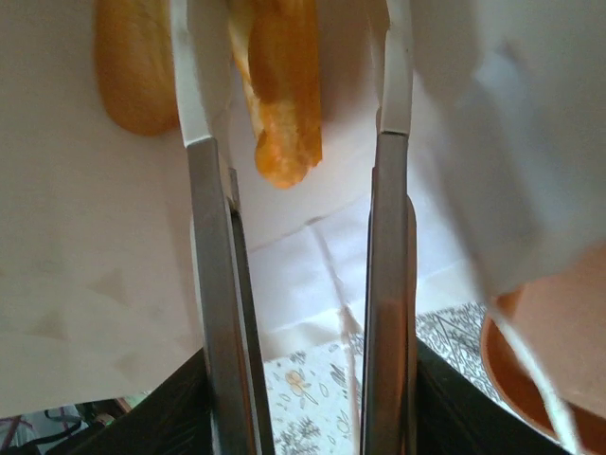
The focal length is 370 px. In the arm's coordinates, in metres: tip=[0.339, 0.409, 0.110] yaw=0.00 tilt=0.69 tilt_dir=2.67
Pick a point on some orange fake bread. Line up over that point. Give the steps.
Orange fake bread: at (282, 105)
Spot straight below the gripper: (312, 354)
Offset right in the image ~ -0.034 m
Offset up in the image ~ 0.069 m
Image right, in the arm's axes = (cos(yaw), sin(yaw)) = (cos(0.00), sin(0.00)) = (1.000, 0.000)
Image up, in the arm's axes = (-sin(yaw), cos(yaw)) = (0.000, 1.000)
Move = offset right * image right + offset up * image up = -0.034 * (1.000, 0.000) + 0.069 * (0.000, 1.000) = (-0.034, 0.069) m
Goal = tip + move = (0.339, 0.409) + (-0.034, 0.069) = (0.305, 0.478) m
Distance to move = sqrt((-0.034)**2 + 0.069**2) = 0.077 m
Lined up already (within 0.02 m)? 0.077 >= 0.02, so no
